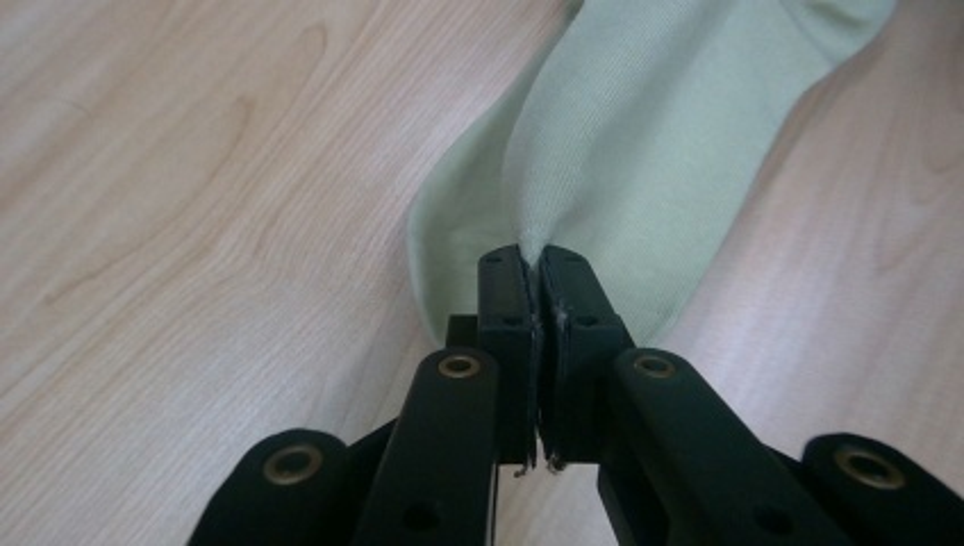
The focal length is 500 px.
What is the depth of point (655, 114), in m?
0.162
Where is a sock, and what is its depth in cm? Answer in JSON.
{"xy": [658, 137], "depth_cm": 16.3}
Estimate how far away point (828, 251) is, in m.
0.166
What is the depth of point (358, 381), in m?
0.157
